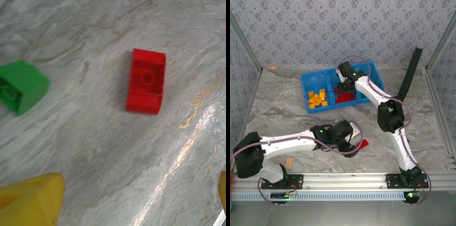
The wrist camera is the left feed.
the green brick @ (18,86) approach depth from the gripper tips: 7.0 cm
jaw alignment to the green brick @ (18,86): left by 9.6 cm, up by 2.8 cm
